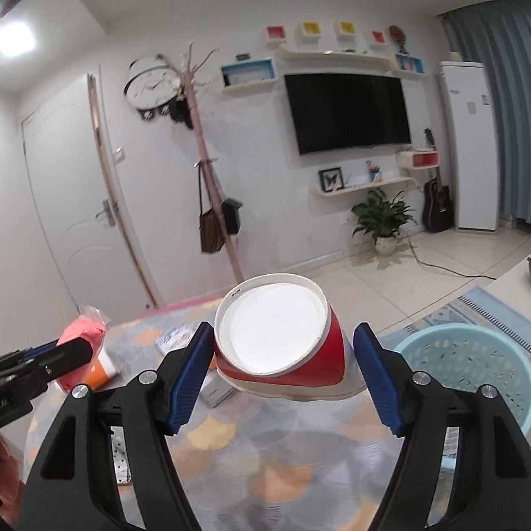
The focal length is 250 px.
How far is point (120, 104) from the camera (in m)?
1.19
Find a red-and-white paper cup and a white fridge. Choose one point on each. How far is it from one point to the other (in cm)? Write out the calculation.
Red-and-white paper cup: pixel (283, 342), depth ≈ 9.0 cm
White fridge: pixel (465, 87), depth ≈ 141.1 cm
Gap across the image ≈ 232.5 cm
Depth gap = 141.1 − 9.0 = 132.1 cm
Total distance = √(gap across the image² + depth gap²) = √(232.5² + 132.1²) = 267.4 cm
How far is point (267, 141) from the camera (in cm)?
160.3
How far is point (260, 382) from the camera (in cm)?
9.4
